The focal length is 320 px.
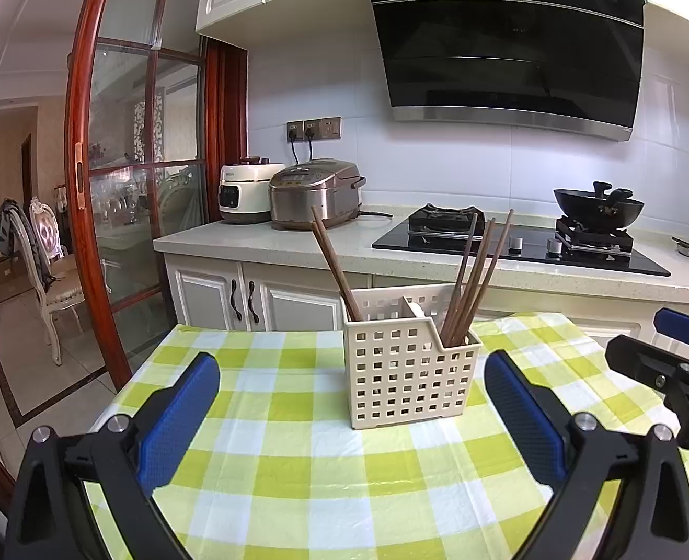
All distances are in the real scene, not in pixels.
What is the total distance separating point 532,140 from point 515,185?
7.39 inches

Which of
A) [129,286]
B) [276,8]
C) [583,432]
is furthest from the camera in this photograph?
[129,286]

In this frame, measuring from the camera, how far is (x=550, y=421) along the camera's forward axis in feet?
0.229

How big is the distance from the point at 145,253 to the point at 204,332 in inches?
31.56

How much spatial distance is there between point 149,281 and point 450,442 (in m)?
1.268

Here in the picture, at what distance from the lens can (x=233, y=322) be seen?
0.967m

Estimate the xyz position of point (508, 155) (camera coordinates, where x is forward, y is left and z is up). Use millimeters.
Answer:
(1007, -599, 452)

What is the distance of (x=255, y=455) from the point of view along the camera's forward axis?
0.311 m

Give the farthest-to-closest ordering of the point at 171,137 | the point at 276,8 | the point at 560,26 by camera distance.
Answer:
the point at 171,137 > the point at 276,8 > the point at 560,26

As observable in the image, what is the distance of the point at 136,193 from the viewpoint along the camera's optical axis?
1033mm

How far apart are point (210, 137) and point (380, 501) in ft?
4.907

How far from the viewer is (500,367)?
10.0 cm

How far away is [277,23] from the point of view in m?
0.974

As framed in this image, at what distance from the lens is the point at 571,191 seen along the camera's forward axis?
834mm

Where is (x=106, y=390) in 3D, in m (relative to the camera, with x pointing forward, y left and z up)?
(1.371, 1.336, -0.636)

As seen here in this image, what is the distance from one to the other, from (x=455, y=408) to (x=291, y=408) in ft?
0.670

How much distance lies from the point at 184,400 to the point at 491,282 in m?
0.626

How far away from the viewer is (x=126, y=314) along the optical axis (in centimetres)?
104.9

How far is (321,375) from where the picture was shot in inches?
17.96

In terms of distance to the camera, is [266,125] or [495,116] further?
[266,125]

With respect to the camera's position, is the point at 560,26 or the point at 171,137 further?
the point at 171,137

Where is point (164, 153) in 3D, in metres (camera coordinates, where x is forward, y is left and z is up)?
(1.130, 0.760, 0.521)

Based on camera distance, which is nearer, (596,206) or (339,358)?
(339,358)
